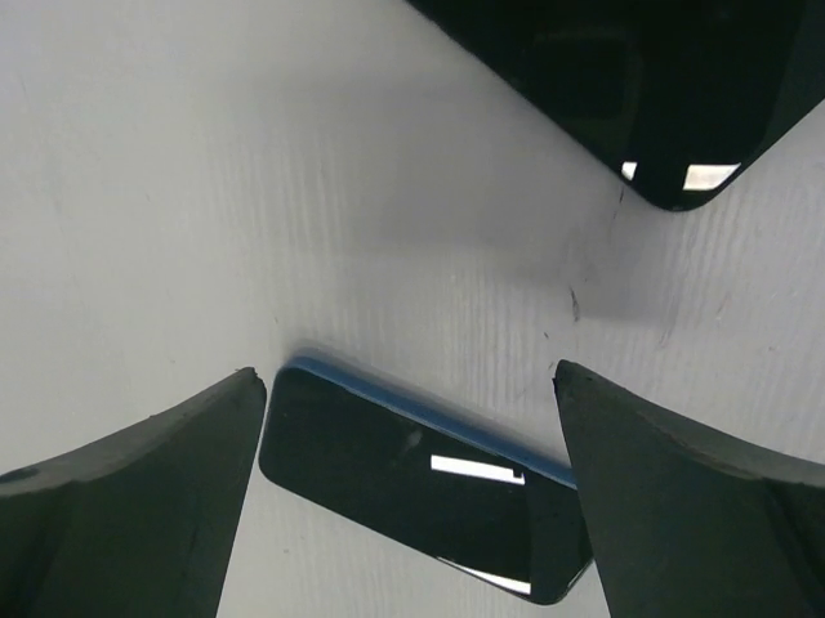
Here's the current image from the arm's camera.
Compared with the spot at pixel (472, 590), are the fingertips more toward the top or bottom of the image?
top

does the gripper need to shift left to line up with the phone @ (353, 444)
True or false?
true

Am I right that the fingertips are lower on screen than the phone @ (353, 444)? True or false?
false

